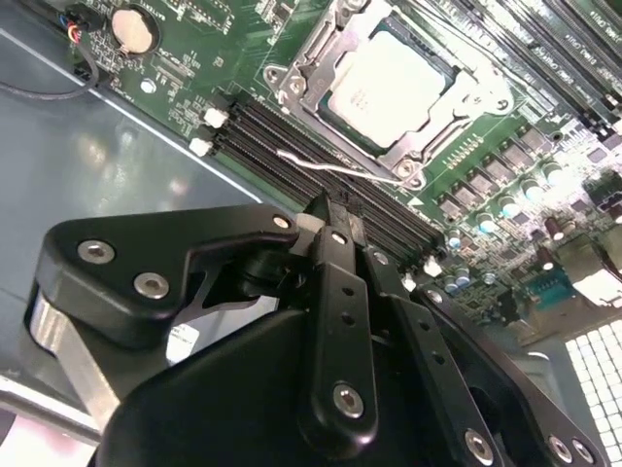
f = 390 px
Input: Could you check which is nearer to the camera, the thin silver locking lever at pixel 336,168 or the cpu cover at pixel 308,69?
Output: The cpu cover.
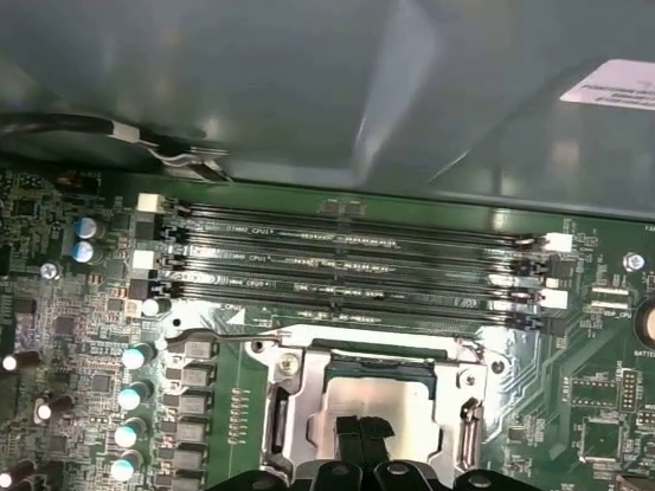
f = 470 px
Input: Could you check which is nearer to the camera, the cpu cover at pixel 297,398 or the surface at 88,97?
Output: The surface at 88,97.
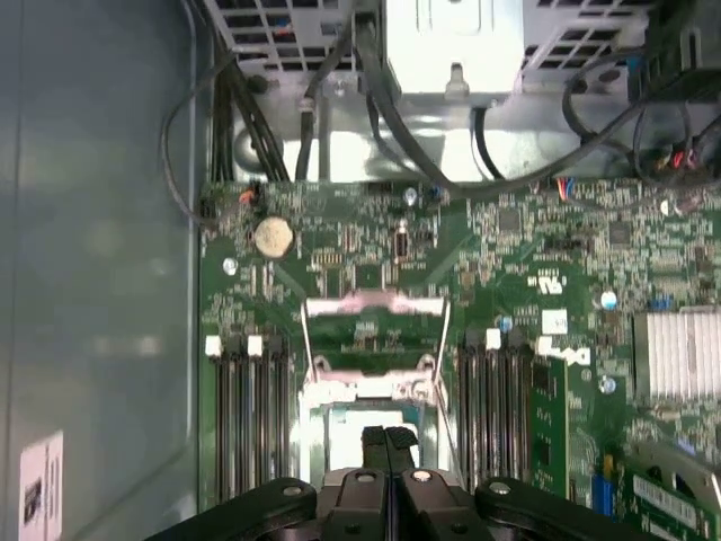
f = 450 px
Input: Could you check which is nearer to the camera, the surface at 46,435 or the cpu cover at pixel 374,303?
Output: The surface at 46,435.
